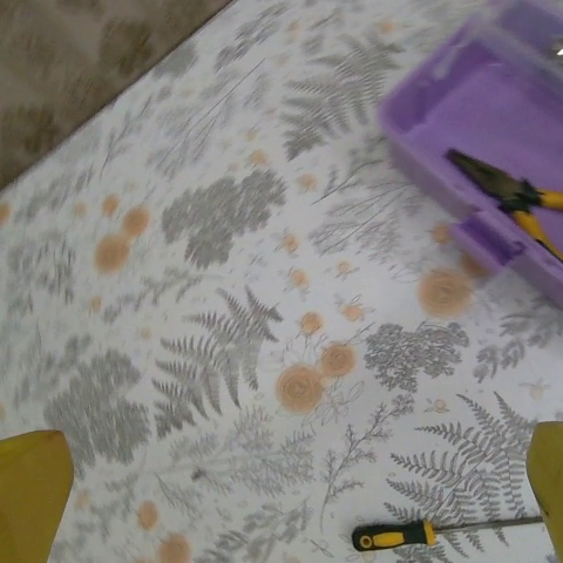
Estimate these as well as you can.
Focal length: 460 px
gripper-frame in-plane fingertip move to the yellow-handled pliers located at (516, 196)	right by 19 cm; down by 3 cm
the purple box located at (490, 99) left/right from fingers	right by 18 cm
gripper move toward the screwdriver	right by 6 cm; down by 25 cm; forward by 15 cm
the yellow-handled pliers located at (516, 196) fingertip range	36 cm
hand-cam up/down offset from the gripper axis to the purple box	up by 4 cm
